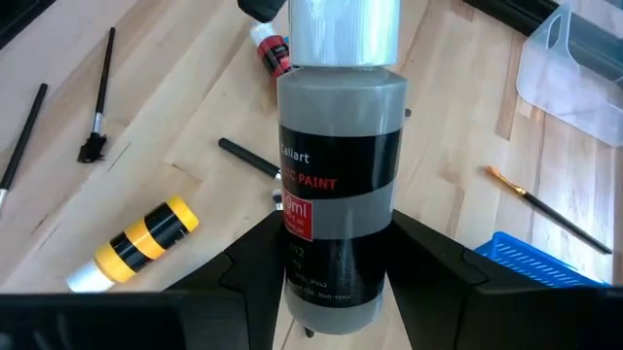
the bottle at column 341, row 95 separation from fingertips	2.1 in
